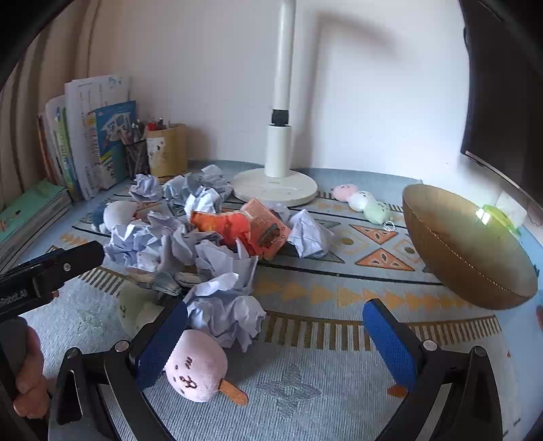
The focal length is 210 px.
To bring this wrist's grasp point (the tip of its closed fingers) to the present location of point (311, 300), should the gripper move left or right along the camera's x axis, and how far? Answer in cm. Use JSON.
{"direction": "right", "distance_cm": 3.4}

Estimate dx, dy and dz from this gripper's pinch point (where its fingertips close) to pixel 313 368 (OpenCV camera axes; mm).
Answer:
(28, 58, 3)

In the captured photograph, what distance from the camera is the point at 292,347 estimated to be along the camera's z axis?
0.481 ft

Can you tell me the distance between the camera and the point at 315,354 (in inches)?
5.60

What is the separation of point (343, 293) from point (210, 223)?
5.66 inches

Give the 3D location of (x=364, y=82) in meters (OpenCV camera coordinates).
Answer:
(0.182, -0.318, 0.302)

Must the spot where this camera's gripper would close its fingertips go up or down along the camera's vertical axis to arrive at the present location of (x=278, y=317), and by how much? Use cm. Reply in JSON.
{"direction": "down", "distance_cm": 2.9}

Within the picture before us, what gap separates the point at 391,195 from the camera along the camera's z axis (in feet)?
1.269

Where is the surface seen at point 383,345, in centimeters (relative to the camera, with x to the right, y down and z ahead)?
(5.0, 4.8, 7.8)

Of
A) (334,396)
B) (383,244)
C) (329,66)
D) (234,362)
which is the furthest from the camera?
(329,66)

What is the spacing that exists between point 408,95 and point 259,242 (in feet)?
1.425

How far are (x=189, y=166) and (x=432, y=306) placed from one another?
1.744ft

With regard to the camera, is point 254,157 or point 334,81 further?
point 254,157

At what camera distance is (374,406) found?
102 millimetres

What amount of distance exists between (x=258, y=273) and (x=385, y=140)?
388mm

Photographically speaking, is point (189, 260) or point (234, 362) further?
point (189, 260)

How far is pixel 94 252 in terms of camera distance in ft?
0.346

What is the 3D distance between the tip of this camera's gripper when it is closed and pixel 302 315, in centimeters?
5.6

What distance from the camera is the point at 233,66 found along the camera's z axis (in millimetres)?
322

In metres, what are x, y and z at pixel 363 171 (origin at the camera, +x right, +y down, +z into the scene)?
(0.198, -0.154, 0.417)

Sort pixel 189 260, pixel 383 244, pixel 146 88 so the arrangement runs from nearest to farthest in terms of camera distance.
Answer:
pixel 189 260 → pixel 383 244 → pixel 146 88

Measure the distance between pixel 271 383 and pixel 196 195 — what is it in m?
0.232

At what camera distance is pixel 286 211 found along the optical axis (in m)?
0.246

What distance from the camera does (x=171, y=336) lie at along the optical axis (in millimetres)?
82

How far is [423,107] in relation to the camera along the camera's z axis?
293 millimetres

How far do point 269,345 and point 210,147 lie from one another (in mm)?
444

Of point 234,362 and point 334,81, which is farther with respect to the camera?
point 334,81
